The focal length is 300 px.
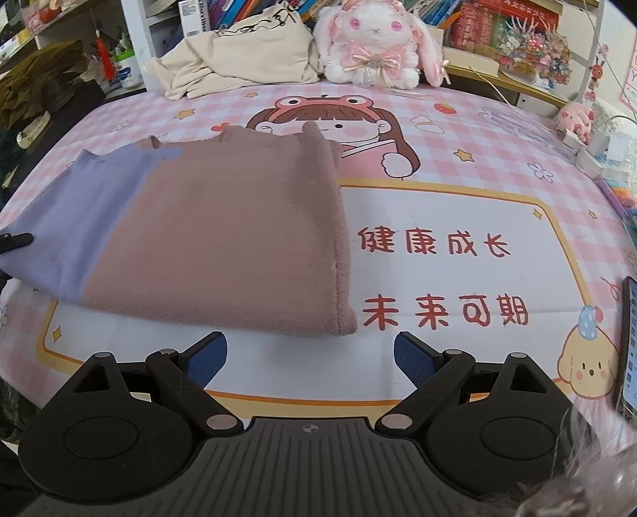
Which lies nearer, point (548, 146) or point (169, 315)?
point (169, 315)

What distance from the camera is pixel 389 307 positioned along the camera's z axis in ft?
0.637

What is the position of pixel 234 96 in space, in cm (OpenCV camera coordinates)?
(-12.0, -27.2, 41.1)

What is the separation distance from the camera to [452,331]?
7.12 inches

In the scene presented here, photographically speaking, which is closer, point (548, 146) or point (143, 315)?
point (143, 315)

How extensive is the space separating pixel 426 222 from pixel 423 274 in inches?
2.14

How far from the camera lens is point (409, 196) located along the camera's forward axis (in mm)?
256

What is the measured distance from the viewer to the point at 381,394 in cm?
16.1

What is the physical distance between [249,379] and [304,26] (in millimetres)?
546

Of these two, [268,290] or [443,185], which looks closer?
[268,290]

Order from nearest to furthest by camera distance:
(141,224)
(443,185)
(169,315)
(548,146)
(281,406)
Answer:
(281,406) → (169,315) → (141,224) → (443,185) → (548,146)

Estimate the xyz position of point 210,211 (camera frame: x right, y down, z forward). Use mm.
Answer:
(-81, -44, 232)

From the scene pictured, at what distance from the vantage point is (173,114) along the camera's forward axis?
0.393 meters

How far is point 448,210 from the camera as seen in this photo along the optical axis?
0.804 ft

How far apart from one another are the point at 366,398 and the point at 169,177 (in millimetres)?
262

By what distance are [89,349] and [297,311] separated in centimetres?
16.7

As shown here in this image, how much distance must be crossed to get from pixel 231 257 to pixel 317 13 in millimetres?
534

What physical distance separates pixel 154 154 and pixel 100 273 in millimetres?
165

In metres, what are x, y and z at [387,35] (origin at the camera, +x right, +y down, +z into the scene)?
(0.115, -0.340, 0.331)

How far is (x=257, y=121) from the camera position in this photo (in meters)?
0.349

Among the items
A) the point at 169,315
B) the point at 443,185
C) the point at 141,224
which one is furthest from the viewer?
the point at 443,185

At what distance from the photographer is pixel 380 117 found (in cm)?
34.6

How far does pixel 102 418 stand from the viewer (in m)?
0.048
